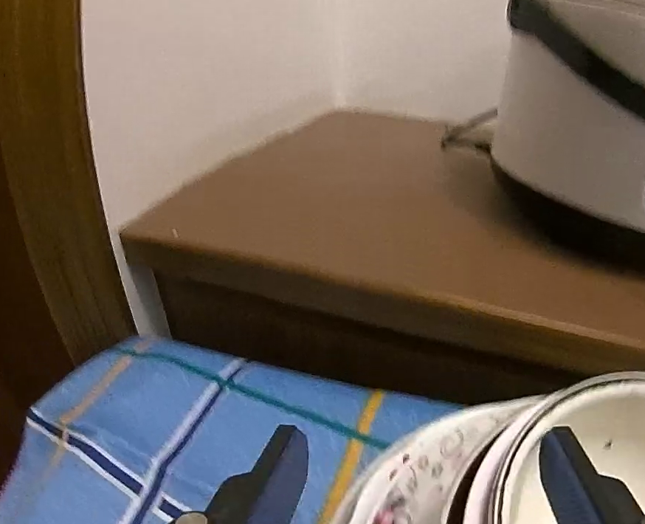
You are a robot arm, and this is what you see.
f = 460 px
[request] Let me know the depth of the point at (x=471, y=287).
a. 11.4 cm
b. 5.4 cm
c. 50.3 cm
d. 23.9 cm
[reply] d.
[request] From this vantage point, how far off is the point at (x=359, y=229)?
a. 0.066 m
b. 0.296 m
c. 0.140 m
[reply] b.
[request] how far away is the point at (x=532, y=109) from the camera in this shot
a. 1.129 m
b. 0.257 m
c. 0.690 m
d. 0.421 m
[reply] b.
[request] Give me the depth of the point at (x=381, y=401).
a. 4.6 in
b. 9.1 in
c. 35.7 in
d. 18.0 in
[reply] b.
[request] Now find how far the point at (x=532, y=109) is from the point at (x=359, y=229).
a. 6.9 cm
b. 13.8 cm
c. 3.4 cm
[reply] b.
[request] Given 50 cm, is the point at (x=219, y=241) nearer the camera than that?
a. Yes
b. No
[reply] a.
